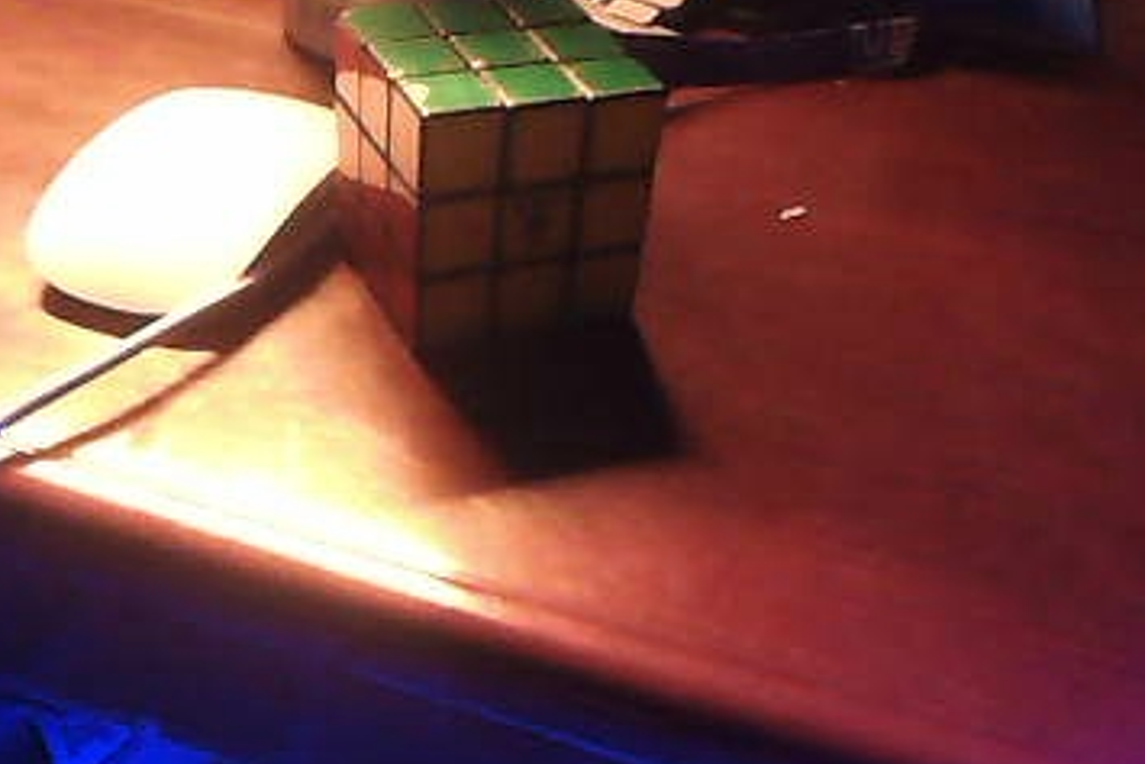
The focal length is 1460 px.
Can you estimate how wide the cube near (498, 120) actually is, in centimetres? Approximately 7.6 centimetres.
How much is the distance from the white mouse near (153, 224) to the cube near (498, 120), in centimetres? Approximately 9.4 centimetres.
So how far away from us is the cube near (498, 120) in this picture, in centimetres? Approximately 30.7 centimetres.
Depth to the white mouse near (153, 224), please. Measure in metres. Approximately 0.353 metres.
